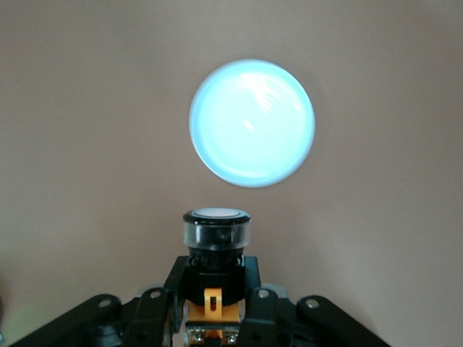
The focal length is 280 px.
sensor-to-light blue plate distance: 0.435 m.
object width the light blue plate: 0.188 m.
